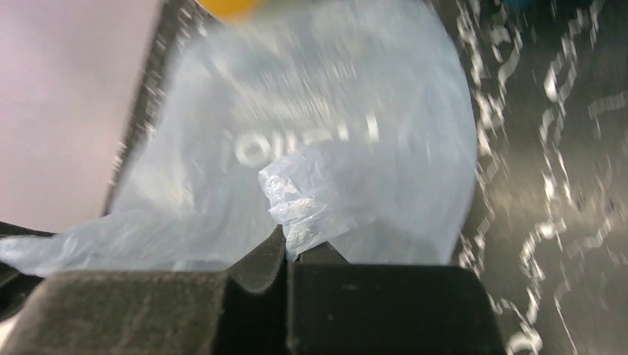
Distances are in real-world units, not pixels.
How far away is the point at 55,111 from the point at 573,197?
84.7 cm

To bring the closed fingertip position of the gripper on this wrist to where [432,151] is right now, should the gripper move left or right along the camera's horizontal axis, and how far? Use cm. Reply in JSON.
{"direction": "right", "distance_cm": 13.3}

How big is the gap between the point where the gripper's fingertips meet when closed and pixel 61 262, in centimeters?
18.7

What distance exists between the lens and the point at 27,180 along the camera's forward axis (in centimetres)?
61.9

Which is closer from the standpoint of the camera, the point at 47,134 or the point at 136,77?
the point at 47,134

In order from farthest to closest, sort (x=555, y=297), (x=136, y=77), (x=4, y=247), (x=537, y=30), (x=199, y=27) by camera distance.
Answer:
1. (x=136, y=77)
2. (x=199, y=27)
3. (x=537, y=30)
4. (x=555, y=297)
5. (x=4, y=247)

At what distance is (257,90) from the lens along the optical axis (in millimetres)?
433

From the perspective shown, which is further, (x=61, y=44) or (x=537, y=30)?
(x=61, y=44)

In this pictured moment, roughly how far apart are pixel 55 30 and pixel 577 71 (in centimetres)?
84.3

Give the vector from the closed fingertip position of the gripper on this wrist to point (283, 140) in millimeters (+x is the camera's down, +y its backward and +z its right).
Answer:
(-69, -264, -32)

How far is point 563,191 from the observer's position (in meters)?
0.289

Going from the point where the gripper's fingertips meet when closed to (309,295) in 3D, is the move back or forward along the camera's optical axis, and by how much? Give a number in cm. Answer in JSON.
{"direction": "back", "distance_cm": 11.2}

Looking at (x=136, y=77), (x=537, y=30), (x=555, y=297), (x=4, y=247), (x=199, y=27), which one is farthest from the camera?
(x=136, y=77)

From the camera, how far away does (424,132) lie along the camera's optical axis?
0.348m

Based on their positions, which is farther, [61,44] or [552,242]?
[61,44]

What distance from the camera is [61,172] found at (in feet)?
2.168

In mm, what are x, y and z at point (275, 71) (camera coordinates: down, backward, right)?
(-145, -423, -52)

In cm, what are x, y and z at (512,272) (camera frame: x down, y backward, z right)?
(8.6, -29.6, 18.5)

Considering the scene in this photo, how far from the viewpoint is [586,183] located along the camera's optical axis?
0.281 metres

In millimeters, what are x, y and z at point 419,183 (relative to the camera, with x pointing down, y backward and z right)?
(2, -339, 111)

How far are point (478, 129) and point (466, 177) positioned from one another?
2.06 inches

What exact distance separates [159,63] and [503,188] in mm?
684

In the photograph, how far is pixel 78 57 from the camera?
0.658 meters

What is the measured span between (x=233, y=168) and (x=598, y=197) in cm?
39.5

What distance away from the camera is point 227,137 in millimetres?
450

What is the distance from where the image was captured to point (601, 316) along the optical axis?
26.0 cm

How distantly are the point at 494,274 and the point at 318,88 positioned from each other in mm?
279
